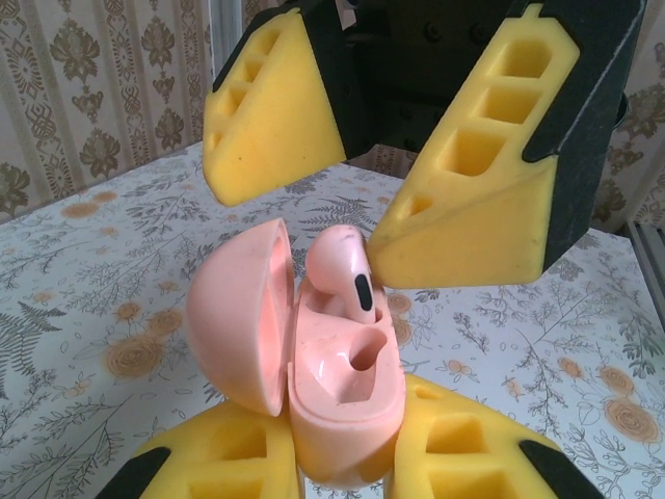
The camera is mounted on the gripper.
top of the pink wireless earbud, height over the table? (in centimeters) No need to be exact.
22 cm

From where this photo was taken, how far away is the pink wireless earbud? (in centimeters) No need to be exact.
8 cm

